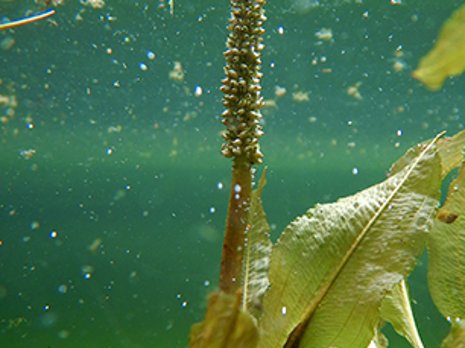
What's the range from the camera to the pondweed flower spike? 10.6 cm
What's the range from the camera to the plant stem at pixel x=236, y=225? 10.7 cm
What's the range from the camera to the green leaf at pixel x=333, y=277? 9.4 cm
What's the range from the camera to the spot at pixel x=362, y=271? 9.3 cm
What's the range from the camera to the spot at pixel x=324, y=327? 9.2 cm
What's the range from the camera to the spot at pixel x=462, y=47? 4.9 cm
